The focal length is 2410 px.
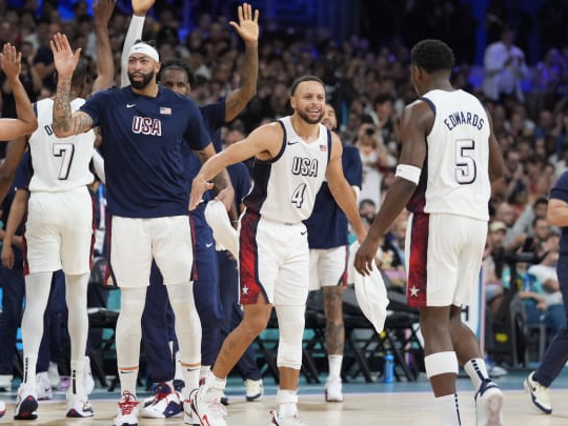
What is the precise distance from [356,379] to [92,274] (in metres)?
3.80

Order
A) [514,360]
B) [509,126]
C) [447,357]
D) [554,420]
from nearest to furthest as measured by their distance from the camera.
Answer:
[447,357]
[554,420]
[514,360]
[509,126]

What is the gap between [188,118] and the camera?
1671 cm

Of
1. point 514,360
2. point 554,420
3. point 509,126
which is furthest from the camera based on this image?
point 509,126

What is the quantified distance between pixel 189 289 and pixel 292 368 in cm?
104

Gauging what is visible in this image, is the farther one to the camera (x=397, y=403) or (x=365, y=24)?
(x=365, y=24)

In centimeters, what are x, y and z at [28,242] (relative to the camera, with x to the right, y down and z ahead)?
(-193, 22, 1822)

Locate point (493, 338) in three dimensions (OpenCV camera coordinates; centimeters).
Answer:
(270, 161, 3105)

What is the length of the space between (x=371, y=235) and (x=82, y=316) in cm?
392

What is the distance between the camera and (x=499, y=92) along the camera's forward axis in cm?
4852

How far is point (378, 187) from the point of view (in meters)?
34.0

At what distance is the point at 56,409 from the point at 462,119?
530 cm

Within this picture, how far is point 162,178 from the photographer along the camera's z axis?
16445 mm

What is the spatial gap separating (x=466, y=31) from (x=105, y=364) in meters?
28.7

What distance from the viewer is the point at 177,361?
2018 centimetres

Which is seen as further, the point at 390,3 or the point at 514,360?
the point at 390,3

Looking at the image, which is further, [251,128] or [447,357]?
[251,128]

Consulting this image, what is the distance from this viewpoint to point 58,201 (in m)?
18.0

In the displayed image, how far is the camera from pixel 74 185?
1822 centimetres

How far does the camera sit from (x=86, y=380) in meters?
21.3

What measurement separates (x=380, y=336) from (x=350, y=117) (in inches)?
414

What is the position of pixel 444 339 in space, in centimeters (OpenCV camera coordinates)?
(98, 77, 1475)

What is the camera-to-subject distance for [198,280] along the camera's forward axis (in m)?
18.4
